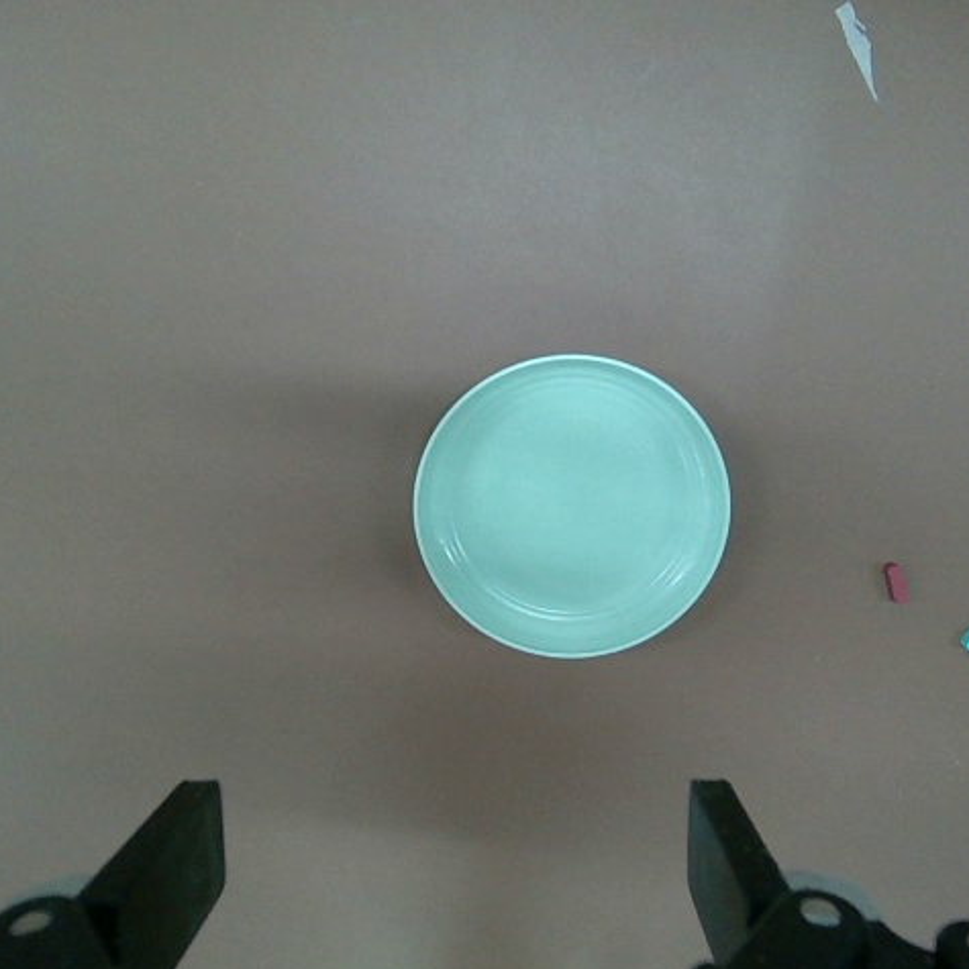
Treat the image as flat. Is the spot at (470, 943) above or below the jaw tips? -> Below.
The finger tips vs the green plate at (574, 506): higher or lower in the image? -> Lower.
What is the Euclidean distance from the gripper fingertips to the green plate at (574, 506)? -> Roughly 0.359 m.
